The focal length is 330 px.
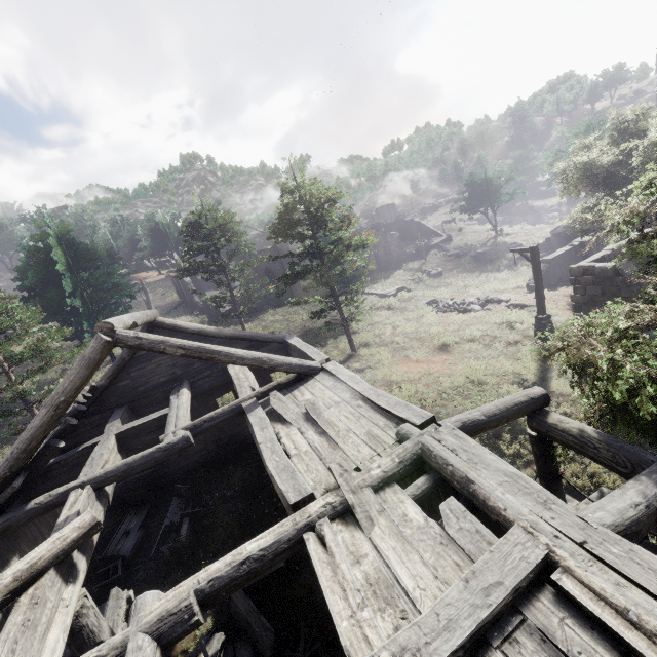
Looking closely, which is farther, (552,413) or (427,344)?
(427,344)

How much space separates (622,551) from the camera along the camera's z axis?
3162 mm

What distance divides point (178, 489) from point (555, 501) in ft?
39.7

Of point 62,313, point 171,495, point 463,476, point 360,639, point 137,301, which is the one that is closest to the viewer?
point 360,639

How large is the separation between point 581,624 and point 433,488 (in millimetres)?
2093

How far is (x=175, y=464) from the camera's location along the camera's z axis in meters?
13.0

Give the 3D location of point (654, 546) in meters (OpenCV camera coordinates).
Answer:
(5.68, 3.80, 5.73)

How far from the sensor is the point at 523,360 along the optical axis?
50.1 feet

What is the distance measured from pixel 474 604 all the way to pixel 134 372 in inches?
480

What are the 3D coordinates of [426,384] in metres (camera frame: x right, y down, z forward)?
(4.45, 2.54, 14.91)

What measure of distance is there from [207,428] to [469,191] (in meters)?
48.8

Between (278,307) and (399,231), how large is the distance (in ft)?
98.4

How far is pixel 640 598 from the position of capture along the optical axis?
2.79 metres

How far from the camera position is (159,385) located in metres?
12.2

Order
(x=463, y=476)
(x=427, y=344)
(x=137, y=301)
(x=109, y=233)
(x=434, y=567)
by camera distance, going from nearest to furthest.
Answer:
(x=434, y=567) → (x=463, y=476) → (x=427, y=344) → (x=137, y=301) → (x=109, y=233)

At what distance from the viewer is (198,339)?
12.6 meters

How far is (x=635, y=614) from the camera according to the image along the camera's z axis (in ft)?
8.93

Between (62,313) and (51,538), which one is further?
(62,313)

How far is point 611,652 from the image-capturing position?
8.76 ft

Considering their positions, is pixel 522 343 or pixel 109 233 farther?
pixel 109 233

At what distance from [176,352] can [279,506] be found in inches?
263

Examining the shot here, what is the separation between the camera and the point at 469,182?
149ft

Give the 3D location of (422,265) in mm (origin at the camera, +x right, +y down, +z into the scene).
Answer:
(12009, -8072, 42000)
